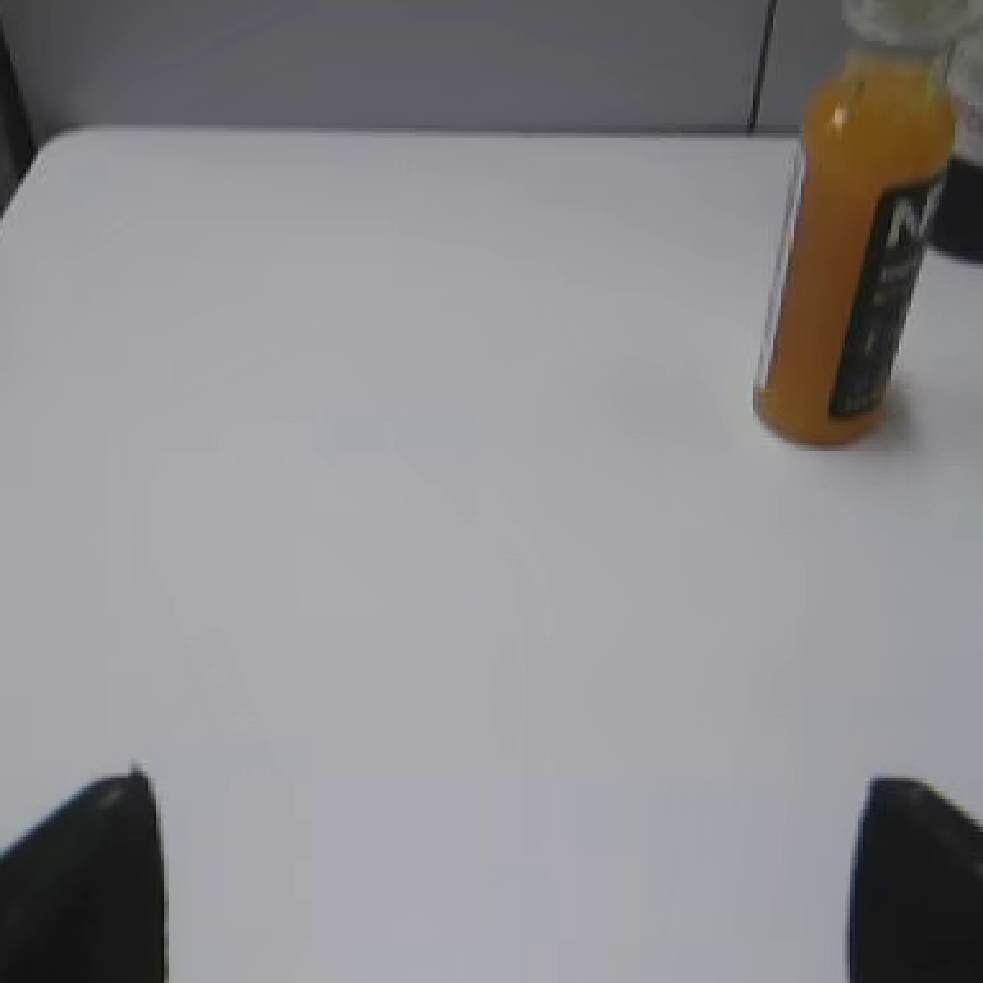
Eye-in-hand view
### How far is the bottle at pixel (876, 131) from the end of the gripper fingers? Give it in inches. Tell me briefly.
Straight-line range from the fingertips to the bottle at pixel (876, 131): 13.2in.

